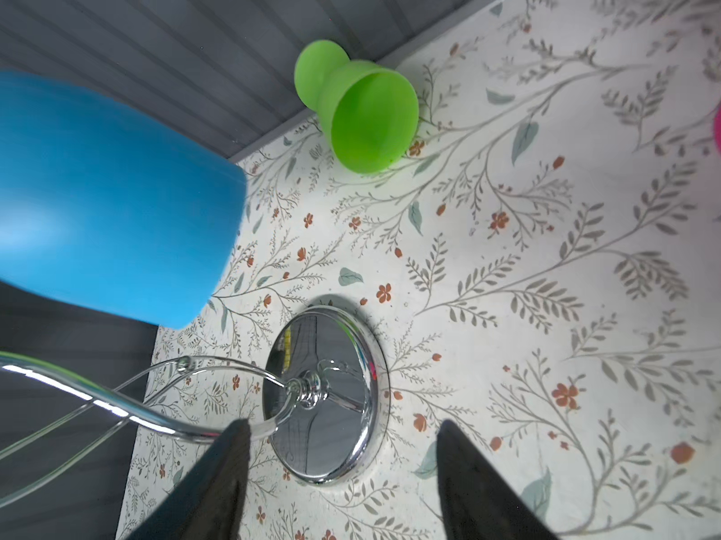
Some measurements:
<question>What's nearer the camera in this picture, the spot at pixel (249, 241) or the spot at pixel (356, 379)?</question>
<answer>The spot at pixel (356, 379).</answer>
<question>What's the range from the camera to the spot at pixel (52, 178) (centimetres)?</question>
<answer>Roughly 8.8 centimeters.</answer>
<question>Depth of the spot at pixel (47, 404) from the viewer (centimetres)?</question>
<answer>Roughly 46.2 centimeters.</answer>
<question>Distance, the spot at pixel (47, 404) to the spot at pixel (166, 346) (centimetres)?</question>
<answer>Roughly 18.4 centimeters.</answer>
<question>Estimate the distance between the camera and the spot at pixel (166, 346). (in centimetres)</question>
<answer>Roughly 52.4 centimeters.</answer>
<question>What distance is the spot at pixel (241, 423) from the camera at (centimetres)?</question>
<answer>Roughly 8.6 centimeters.</answer>
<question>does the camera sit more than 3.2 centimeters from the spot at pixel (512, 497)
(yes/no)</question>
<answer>Yes.</answer>
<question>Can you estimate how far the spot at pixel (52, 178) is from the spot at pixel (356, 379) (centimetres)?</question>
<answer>Roughly 21.9 centimeters.</answer>
